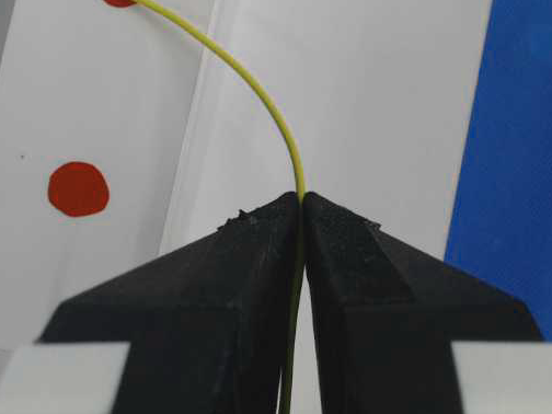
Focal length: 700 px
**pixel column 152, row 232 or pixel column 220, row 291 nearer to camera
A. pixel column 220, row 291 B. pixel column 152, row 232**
A. pixel column 220, row 291

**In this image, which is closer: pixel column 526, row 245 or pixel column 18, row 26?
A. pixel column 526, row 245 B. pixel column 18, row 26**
B. pixel column 18, row 26

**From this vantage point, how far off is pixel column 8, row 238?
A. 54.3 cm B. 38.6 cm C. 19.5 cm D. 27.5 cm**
C. 19.5 cm

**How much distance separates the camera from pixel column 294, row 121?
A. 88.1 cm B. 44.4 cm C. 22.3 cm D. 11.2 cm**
C. 22.3 cm

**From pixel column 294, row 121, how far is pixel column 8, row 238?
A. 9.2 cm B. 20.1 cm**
A. 9.2 cm

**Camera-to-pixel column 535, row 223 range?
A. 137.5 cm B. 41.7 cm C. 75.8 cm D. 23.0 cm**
D. 23.0 cm

